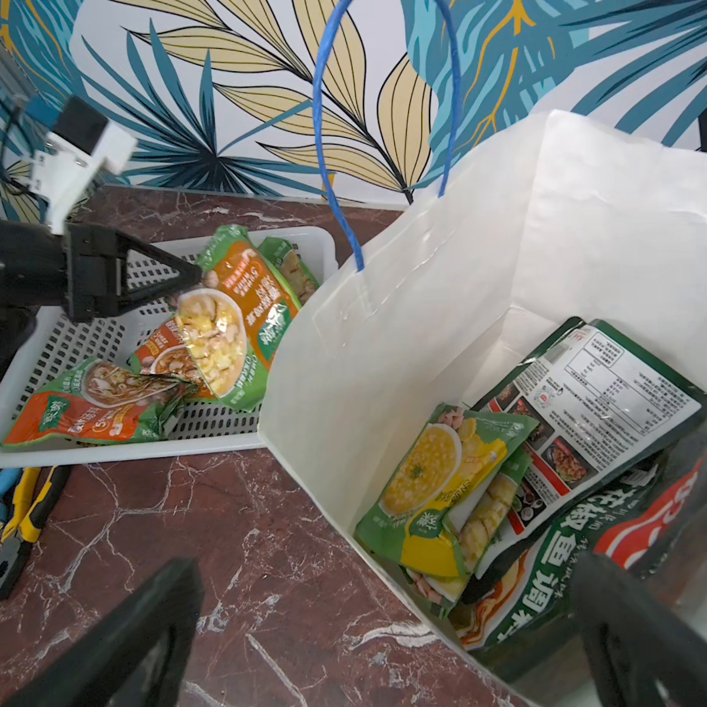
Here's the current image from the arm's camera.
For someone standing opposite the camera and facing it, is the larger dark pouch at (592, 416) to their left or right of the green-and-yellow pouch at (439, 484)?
left
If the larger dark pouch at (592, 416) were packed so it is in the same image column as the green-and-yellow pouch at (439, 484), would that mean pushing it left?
yes
